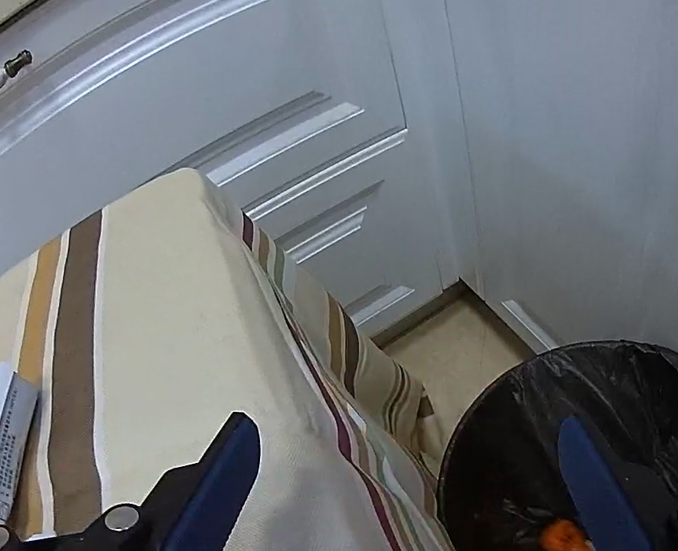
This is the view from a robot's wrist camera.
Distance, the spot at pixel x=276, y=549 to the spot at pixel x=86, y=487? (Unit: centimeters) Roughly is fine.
~9 centimeters.
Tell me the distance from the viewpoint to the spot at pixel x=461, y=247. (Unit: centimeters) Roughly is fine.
~72 centimeters.
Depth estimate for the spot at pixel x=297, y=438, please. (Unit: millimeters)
~159 millimeters.
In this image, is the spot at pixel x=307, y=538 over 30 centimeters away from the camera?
Nope.
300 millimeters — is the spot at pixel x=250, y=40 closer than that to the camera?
Nope.
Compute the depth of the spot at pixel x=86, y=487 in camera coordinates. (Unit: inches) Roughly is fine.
~6 inches.
